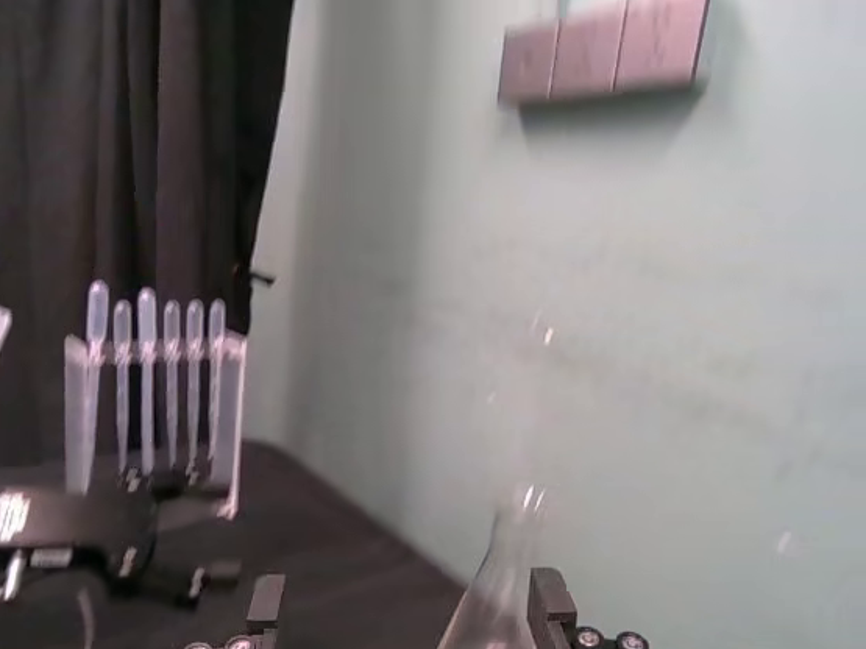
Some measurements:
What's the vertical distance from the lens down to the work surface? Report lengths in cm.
The camera is at 31.5 centimeters.

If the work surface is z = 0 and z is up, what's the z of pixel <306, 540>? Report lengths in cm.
It's 0.0 centimeters up.

